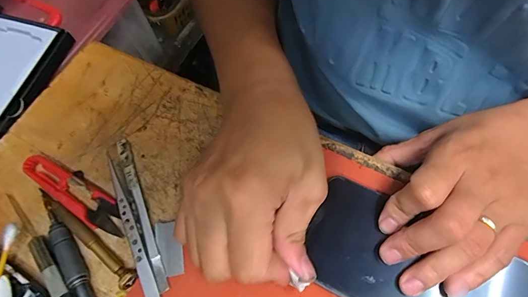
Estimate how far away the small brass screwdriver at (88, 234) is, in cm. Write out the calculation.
Edge pixels: (43, 191), (131, 286)
Physical size parallel to the image plane: about 9.5 cm
Size in pixels = sqrt((131 - 43)^2 + (286 - 191)^2) = 129 px
Focal length: about 340 px
Depth = focal length * physical size / size in pixels = 340 * 9.5 / 129 = 25.0 cm
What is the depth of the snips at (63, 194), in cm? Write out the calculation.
Edge pixels: (25, 159), (123, 236)
Physical size parallel to the image plane: about 9.6 cm
Size in pixels = sqrt((123 - 25)^2 + (236 - 159)^2) = 125 px
Depth = focal length * physical size / size in pixels = 340 * 9.6 / 125 = 26.1 cm
